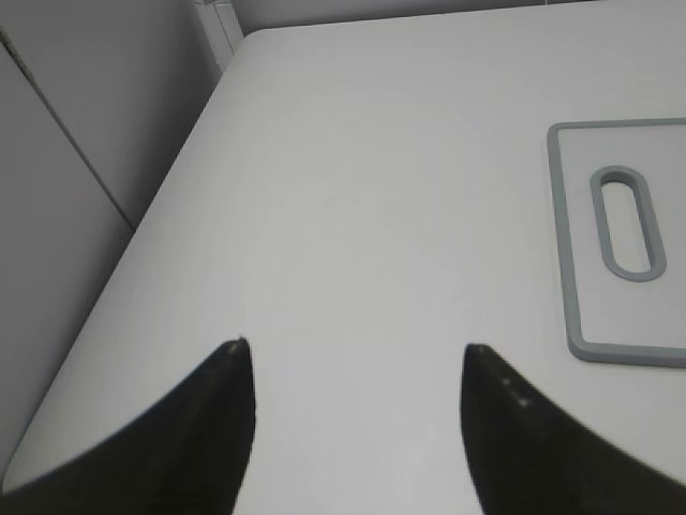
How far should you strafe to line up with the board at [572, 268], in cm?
right: 15.6 cm

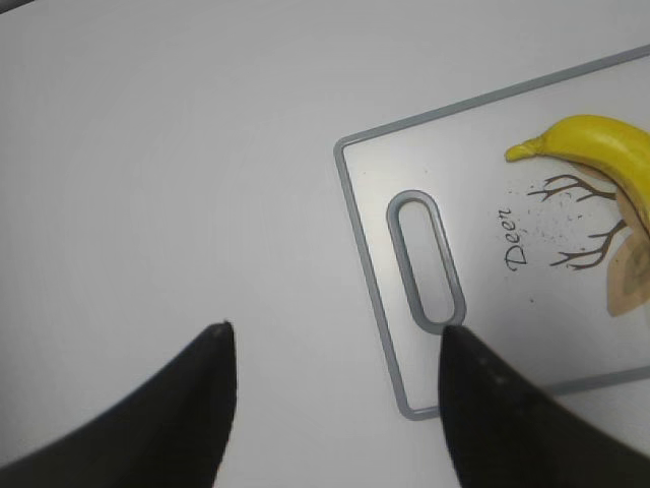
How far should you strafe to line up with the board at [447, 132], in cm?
right: 8.8 cm

